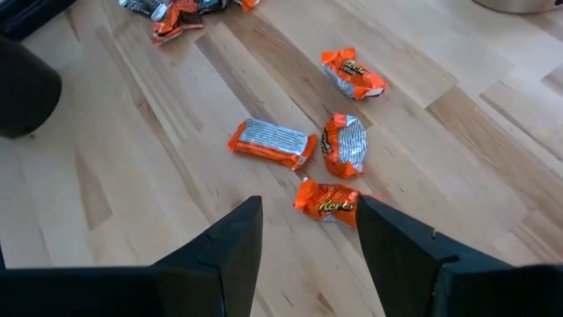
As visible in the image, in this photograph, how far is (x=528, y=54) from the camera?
10.37 inches

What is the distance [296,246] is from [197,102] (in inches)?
7.68

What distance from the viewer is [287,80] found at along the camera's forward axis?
1.018 ft

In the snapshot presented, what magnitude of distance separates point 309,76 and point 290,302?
221 mm

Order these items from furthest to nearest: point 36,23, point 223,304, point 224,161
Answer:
point 36,23
point 224,161
point 223,304

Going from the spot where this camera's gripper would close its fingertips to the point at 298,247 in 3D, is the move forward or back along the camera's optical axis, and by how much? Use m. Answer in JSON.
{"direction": "forward", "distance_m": 0.143}

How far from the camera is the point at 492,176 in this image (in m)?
0.237

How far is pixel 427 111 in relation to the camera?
10.49 inches

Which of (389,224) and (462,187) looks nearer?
(389,224)

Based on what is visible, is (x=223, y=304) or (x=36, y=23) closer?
(x=223, y=304)

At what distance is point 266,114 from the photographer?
0.991ft

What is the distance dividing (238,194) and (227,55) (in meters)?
0.170

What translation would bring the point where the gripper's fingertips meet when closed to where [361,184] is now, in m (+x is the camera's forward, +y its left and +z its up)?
(0.149, -0.057, -0.005)

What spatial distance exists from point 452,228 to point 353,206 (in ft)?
0.273

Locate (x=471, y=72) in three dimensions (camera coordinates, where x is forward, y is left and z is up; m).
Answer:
(0.269, -0.176, 0.082)

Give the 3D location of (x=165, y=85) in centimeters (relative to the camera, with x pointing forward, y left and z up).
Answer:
(34.5, 14.8, 8.8)

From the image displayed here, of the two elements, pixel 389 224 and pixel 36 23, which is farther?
pixel 36 23

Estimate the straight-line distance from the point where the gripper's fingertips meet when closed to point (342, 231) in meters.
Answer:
0.151

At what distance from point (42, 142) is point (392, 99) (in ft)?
1.395

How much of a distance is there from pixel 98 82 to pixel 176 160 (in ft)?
0.581

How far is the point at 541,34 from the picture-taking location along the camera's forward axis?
0.874 ft

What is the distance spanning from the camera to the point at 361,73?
26.7 centimetres

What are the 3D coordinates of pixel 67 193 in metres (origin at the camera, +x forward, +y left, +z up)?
(0.326, 0.255, -0.040)

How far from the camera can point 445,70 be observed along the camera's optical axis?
27.5cm

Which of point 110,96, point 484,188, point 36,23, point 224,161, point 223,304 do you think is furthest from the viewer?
point 36,23

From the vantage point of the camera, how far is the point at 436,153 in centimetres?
25.3

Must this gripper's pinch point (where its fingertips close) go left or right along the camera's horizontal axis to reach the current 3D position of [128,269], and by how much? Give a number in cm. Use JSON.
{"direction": "left", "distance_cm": 3.1}
